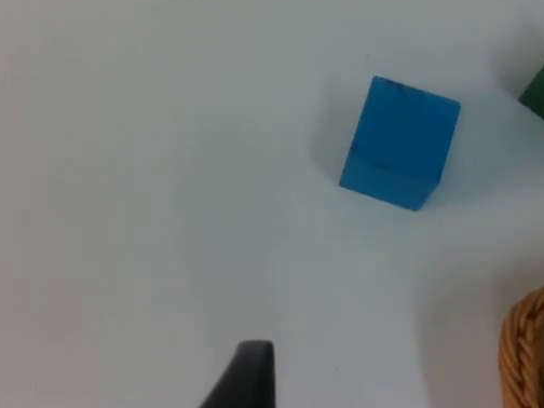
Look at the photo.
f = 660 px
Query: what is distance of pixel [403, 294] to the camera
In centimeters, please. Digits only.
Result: 36.5
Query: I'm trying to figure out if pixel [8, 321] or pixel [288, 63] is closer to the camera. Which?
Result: pixel [8, 321]
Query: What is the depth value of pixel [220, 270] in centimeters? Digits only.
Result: 37.0
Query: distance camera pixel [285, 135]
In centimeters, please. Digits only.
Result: 39.9
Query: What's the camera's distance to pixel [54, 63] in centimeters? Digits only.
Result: 41.6
